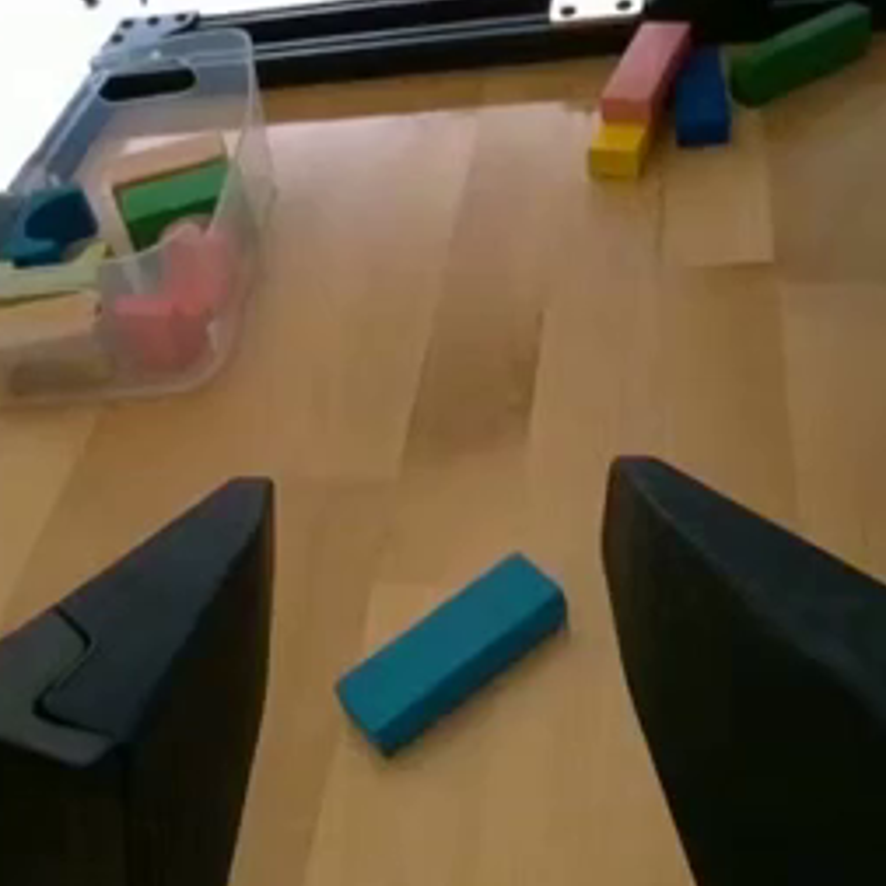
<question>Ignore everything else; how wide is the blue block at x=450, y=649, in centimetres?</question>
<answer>That'd be about 2.9 centimetres.</answer>
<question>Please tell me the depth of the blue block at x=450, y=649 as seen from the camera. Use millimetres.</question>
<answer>It's about 353 millimetres away.</answer>
